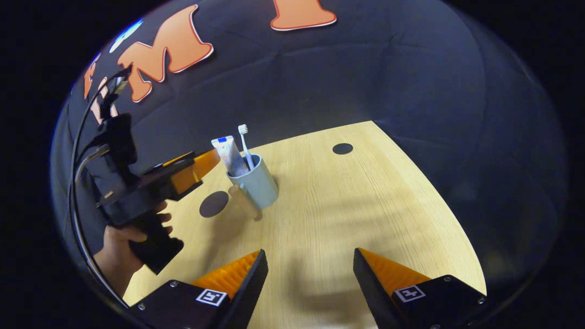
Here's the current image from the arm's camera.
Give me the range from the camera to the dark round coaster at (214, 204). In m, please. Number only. 0.392
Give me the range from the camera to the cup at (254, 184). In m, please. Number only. 0.300
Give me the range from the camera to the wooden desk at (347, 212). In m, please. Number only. 0.268
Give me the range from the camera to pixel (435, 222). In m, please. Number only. 0.189
